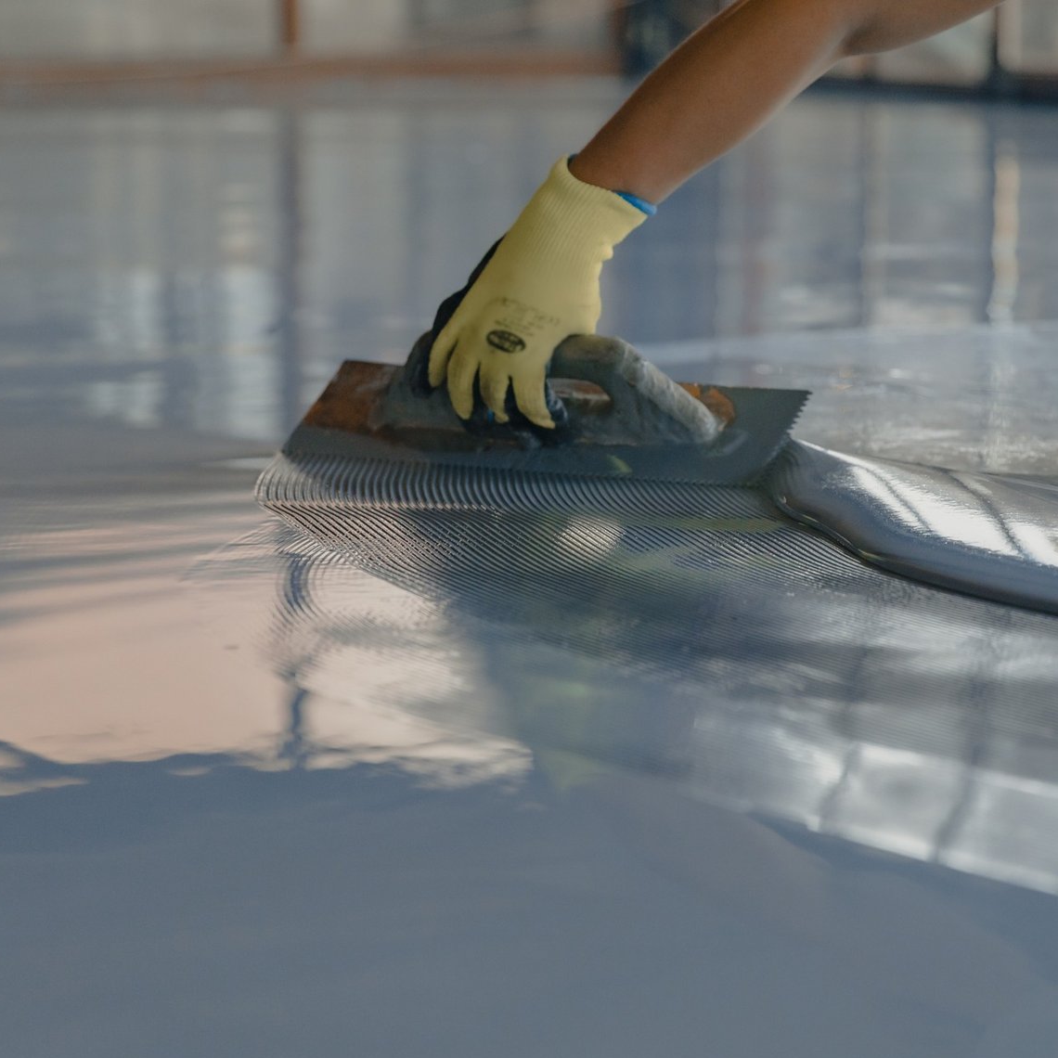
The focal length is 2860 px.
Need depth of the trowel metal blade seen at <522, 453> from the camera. roughly 190.5 centimeters
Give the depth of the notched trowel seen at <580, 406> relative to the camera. roughly 193.0 centimeters
